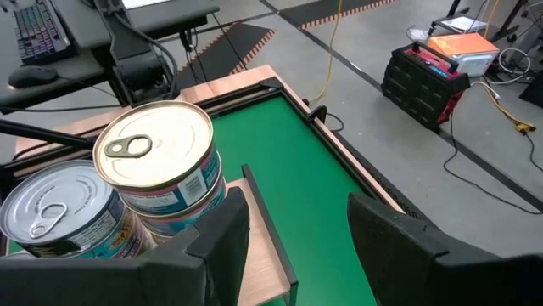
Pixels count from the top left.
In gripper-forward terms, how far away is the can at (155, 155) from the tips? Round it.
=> 9cm
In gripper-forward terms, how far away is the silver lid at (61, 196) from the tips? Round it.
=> 12cm
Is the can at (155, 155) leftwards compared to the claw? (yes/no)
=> Yes
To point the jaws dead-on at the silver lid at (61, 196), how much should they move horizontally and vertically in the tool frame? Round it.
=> 20cm left, 6cm down
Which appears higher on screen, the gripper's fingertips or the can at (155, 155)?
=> The can at (155, 155)
